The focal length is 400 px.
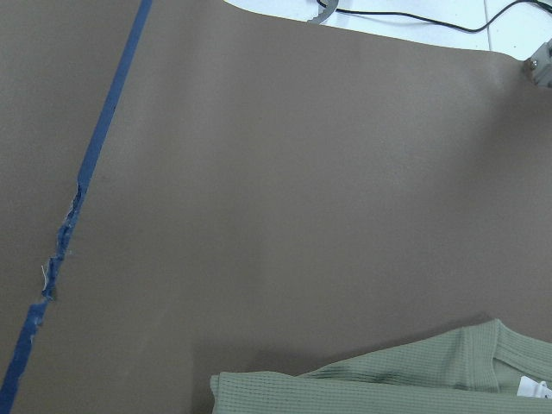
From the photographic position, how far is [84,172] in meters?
0.300

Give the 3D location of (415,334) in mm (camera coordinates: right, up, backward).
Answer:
(97, -87, -279)

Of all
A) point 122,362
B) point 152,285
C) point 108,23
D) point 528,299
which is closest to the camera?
point 122,362

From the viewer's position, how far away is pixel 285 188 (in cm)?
31.2

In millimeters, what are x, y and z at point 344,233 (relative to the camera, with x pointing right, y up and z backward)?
(51, -18, -302)

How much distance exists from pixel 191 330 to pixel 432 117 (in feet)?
0.875

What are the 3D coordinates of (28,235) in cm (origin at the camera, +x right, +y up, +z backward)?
(-17.2, -1.8, -27.7)

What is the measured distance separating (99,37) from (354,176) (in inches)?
9.87

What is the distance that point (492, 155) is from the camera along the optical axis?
34.5 cm

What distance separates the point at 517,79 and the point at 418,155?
0.468 ft

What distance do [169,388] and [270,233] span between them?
0.122m

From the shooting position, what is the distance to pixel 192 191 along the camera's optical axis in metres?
0.303

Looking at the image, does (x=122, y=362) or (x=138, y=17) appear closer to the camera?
(x=122, y=362)

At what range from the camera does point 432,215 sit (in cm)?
31.6

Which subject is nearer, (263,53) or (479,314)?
(479,314)

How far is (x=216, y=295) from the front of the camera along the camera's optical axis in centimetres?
27.5

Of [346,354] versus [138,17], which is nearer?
[346,354]

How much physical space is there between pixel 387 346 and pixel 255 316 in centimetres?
9.2

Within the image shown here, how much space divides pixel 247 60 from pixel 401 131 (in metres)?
0.148

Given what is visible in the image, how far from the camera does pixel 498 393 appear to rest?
26.6 cm

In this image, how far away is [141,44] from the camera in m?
0.351

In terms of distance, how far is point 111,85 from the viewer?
0.332 meters

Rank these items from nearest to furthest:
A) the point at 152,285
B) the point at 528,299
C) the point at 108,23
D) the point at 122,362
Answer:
the point at 122,362 → the point at 152,285 → the point at 528,299 → the point at 108,23
